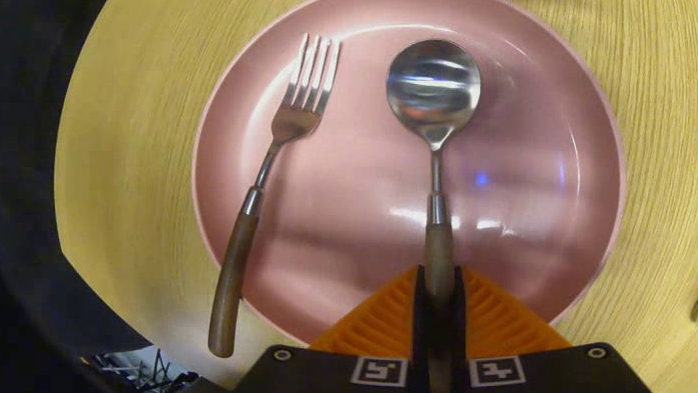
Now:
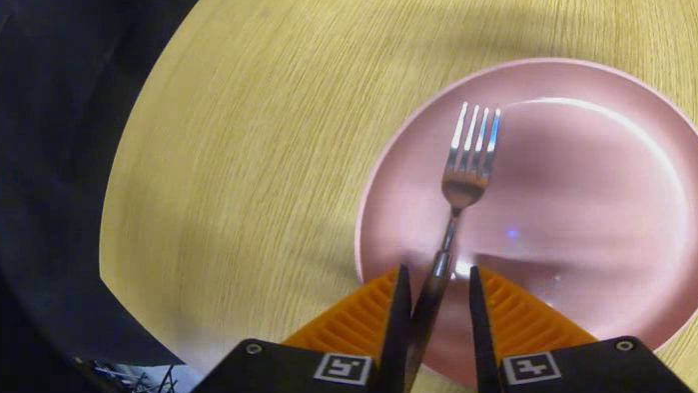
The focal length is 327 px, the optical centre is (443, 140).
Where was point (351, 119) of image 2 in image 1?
[217, 64]
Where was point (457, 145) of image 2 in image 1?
[296, 79]
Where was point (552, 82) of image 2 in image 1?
[403, 6]
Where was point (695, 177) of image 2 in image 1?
[581, 111]
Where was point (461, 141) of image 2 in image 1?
[300, 75]
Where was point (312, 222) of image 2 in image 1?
[184, 168]
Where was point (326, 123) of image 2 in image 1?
[197, 71]
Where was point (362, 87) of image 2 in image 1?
[229, 33]
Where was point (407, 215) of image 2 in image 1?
[249, 154]
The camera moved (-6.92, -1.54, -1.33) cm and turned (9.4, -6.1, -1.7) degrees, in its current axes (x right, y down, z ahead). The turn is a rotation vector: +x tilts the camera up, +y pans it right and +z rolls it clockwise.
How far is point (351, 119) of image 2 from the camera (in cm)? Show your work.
Match in image 1: (217, 64)
Lens distortion: too large to triangulate
Depth: about 21.1 cm
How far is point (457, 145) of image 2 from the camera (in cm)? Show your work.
Match in image 1: (296, 79)
Lens distortion: too large to triangulate
Depth: about 18.7 cm
